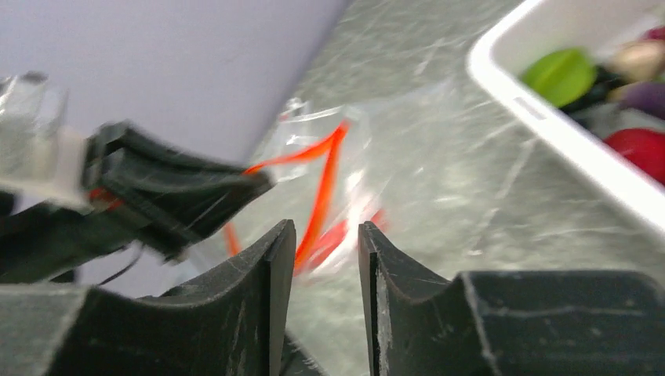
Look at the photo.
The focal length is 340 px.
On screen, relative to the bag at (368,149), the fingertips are lower.
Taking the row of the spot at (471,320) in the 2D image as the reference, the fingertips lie above it.
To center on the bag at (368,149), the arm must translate right.
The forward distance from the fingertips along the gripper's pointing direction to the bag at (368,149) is 346 millimetres.
